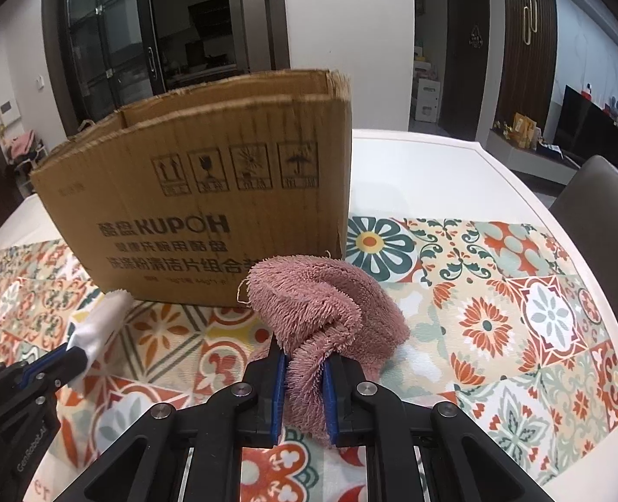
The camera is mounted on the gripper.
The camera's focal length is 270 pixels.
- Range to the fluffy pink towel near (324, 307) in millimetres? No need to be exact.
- About 95 mm
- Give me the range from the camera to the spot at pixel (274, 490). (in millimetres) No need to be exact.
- About 107 mm
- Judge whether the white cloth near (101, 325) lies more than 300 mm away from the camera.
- No
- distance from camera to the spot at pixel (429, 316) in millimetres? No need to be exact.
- About 192 mm
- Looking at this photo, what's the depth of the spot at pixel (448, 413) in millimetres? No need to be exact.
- About 60 mm
